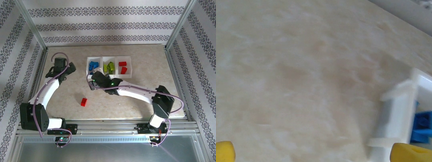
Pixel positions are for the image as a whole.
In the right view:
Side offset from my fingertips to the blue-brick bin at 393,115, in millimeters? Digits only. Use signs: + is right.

135

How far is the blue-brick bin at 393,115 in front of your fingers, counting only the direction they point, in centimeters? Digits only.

14.7

